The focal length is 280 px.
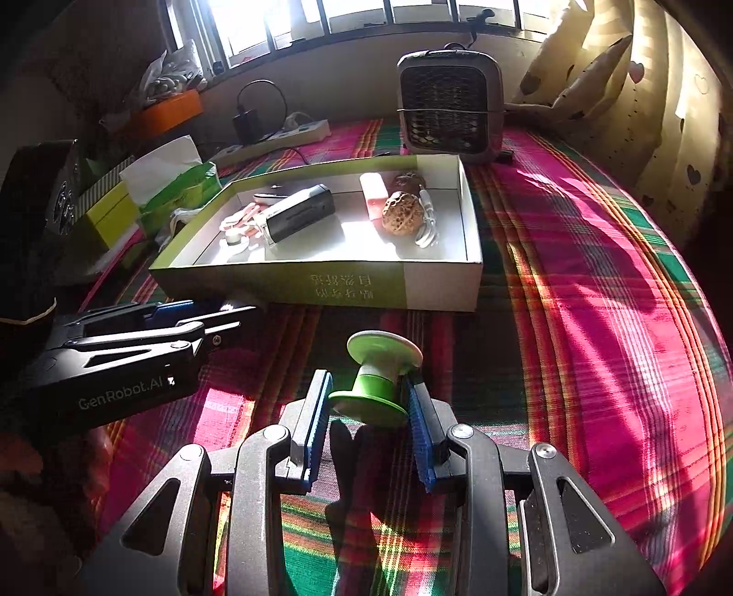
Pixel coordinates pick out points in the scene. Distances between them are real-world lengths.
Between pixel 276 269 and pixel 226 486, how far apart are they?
4.48 inches

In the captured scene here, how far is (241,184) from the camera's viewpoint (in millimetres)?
270

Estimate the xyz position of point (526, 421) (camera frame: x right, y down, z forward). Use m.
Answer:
(0.073, 0.051, 0.105)

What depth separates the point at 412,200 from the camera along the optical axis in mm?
184

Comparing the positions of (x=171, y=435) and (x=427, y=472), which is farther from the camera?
(x=171, y=435)

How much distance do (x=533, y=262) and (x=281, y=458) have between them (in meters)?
0.182

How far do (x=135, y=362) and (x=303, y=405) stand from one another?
60mm

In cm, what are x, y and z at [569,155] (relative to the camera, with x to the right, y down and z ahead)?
(30.1, -22.4, 28.7)

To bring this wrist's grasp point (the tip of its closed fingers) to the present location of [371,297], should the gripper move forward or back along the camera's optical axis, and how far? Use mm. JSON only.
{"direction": "forward", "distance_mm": 26}

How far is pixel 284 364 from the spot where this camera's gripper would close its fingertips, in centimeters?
5.0

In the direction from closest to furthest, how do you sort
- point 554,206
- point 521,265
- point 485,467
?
point 485,467 → point 521,265 → point 554,206

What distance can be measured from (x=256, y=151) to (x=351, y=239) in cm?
39.1

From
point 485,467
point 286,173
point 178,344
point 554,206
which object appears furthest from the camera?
point 286,173

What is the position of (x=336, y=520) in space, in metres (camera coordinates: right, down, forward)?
(-0.012, 0.089, 0.093)

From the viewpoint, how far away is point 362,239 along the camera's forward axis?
206 mm

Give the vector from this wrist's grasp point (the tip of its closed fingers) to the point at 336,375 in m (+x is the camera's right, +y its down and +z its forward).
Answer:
(-0.015, -0.002, 0.011)

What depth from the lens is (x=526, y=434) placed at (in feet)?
0.332

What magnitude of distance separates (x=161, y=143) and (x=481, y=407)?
30.04 inches

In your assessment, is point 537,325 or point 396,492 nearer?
point 396,492

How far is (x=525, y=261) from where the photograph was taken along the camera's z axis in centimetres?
16.6

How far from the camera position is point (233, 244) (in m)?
0.215

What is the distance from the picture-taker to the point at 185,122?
48.2cm

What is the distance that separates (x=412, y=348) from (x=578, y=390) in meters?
0.090

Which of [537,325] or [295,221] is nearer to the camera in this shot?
[537,325]

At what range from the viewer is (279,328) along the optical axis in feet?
0.549

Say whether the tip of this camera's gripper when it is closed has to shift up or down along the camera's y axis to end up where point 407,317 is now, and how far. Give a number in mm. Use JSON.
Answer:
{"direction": "up", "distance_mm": 31}

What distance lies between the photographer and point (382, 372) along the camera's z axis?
0.112 metres
